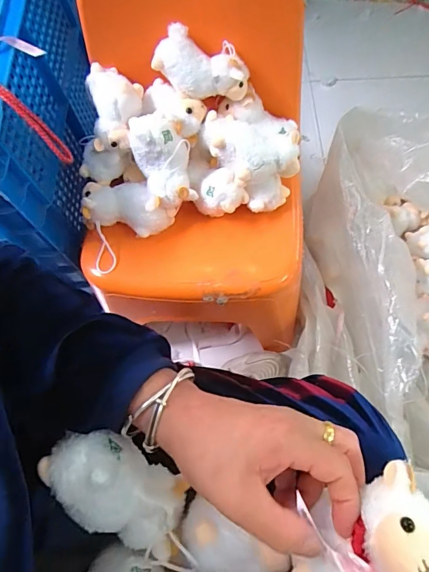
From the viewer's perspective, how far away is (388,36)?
119.4 cm

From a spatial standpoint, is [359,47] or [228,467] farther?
[359,47]

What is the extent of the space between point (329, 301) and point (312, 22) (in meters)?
0.97

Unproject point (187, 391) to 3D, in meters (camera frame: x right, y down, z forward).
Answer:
(-0.020, 0.078, 0.311)

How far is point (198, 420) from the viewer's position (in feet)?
0.95

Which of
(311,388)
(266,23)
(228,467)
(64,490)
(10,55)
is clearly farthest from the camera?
(266,23)

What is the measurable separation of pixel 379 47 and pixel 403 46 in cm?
7.5

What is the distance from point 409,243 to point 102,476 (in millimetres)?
717

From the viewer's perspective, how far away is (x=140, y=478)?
346 mm

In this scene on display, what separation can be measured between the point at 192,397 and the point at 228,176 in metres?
0.34

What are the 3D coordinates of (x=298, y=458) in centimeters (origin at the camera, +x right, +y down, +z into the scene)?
(5.4, 11.0, 26.7)

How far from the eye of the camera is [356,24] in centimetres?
118.6

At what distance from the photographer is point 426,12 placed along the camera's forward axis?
113.6cm

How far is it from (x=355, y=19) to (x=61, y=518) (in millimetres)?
1456

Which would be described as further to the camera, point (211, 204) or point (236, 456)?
point (211, 204)

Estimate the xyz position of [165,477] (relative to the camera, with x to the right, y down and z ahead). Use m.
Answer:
(-0.041, 0.160, 0.358)

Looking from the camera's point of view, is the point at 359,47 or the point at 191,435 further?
the point at 359,47

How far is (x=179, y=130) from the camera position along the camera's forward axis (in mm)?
531

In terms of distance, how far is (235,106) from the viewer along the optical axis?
547 mm

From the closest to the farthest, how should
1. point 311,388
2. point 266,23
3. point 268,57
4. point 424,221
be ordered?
1. point 311,388
2. point 266,23
3. point 268,57
4. point 424,221

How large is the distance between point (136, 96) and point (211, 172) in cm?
14.2

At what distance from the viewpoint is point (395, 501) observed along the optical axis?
260 mm

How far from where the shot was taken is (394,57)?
122.9cm
